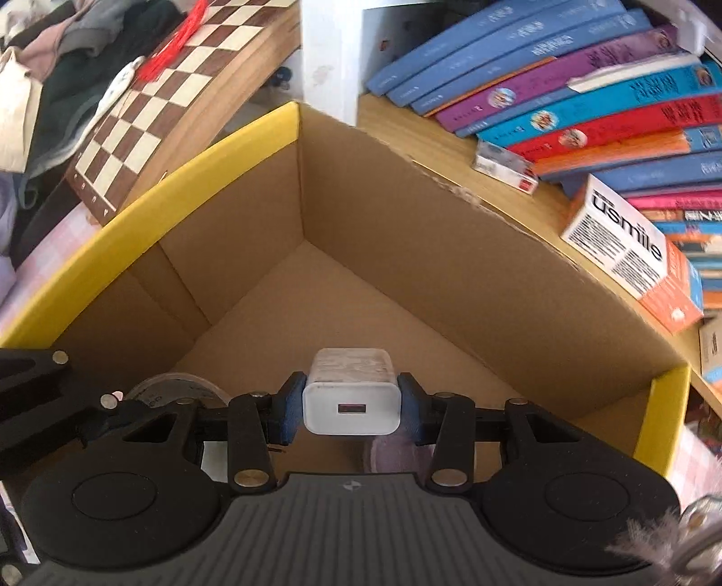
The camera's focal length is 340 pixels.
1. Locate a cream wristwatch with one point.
Can't see any cream wristwatch
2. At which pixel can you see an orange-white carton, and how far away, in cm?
(632,253), 18.2 cm
